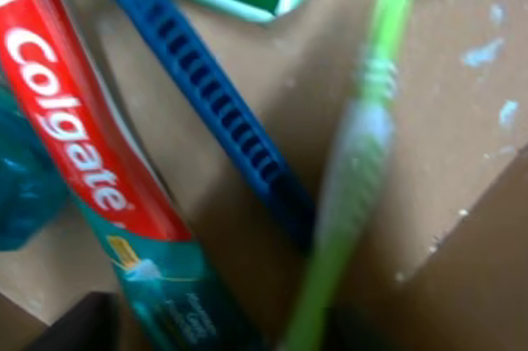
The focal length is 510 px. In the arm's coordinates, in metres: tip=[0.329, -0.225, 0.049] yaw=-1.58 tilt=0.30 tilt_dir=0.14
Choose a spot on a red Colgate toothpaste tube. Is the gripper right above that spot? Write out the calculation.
Red Colgate toothpaste tube: pixel (204, 336)
Going straight down, the gripper lands at: (222, 226)
Offset right in the picture ≈ -0.004 m
Offset up in the picture ≈ -0.024 m
Picture right, in the arm's axes = (cos(yaw), sin(yaw)) = (cos(-1.58), sin(-1.58)) = (-0.009, -1.000)
Picture up, in the arm's axes = (-sin(yaw), cos(yaw)) = (1.000, -0.009)
Move = offset right × picture right + offset up × picture up = -0.004 × (-0.009, -1.000) + (-0.024) × (1.000, -0.009) = (-0.024, 0.004) m
Goal = tip + move = (0.329, -0.225) + (-0.024, 0.004) = (0.305, -0.221) m
Distance to move = √((-0.024)² + 0.004²) = 0.024 m
Lined up (within 0.02 m)? 0.024 ≥ 0.02, so no
